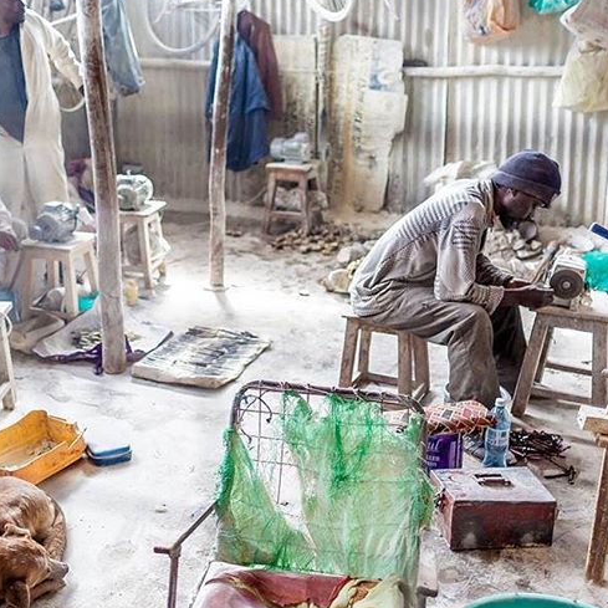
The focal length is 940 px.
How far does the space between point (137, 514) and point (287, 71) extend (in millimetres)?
5931

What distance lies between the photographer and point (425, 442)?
2.91 metres

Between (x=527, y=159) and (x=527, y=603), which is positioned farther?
(x=527, y=159)

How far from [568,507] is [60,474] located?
2.33 m

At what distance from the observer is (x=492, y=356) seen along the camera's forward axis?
4.79 metres

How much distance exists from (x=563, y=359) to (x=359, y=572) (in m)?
3.30

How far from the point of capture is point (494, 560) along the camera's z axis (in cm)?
380

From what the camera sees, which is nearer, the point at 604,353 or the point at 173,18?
the point at 604,353

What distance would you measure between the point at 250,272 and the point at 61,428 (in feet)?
11.1

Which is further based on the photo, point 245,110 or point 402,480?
point 245,110

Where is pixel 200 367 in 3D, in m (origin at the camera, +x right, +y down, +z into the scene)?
(-0.62, 0.38, 5.62)

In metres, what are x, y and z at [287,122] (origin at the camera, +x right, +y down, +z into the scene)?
(-0.16, -1.79, 9.26)

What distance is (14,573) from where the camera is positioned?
336 cm

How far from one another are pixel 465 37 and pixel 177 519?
5741mm

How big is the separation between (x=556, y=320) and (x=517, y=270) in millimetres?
2582

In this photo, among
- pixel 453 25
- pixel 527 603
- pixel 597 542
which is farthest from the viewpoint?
pixel 453 25

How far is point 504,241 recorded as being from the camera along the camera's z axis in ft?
26.6

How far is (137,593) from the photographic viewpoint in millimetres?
3523

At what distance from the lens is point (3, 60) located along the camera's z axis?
253 inches

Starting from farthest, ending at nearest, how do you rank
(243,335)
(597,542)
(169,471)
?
(243,335)
(169,471)
(597,542)

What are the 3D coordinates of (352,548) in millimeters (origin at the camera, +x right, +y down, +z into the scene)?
(153, 773, 2968)

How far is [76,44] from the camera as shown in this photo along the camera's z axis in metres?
9.05

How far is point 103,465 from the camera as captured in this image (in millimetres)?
4494
